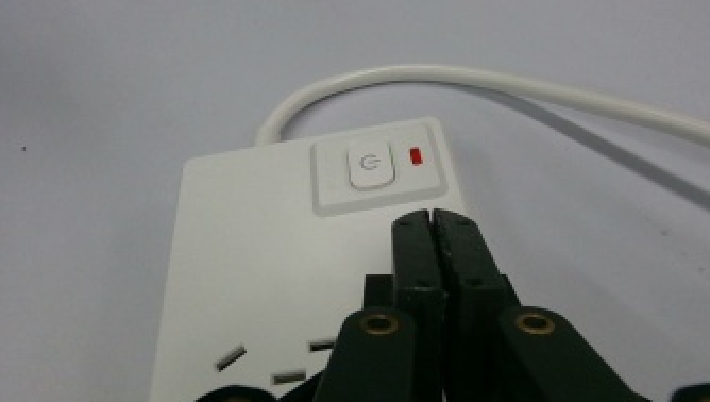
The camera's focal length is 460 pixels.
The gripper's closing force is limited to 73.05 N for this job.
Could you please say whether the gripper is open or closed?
It looks closed.
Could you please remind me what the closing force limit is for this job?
The closing force limit is 73.05 N.
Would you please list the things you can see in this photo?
I can see a white power strip with a switch, a red indicator and sockets, a white cable, and a black gripper on a pale surface.
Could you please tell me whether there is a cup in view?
No, there isn't.
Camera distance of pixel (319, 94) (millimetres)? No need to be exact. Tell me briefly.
It's roughly 195 millimeters from the lens.
